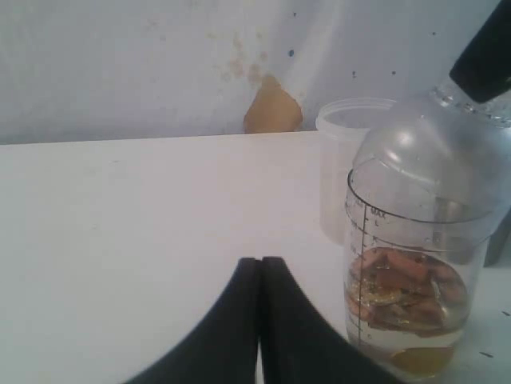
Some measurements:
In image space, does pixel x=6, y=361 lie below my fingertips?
Yes.
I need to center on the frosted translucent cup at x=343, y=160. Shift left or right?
Going by the photo, right.
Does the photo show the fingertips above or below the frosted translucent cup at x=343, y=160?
In the photo, the fingertips are below the frosted translucent cup at x=343, y=160.
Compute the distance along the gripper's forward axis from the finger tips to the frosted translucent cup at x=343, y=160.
It's 25.7 centimetres.
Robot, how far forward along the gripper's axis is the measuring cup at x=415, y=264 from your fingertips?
Looks like 10.4 centimetres.
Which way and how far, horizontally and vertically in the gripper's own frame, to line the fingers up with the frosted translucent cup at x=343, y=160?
The gripper should go 8.4 centimetres to the right and 4.8 centimetres down.
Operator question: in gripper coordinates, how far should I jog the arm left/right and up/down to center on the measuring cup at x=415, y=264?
The in-plane displacement from the gripper axis to the measuring cup at x=415, y=264 amounts to 9.6 centimetres to the right and 6.3 centimetres down.
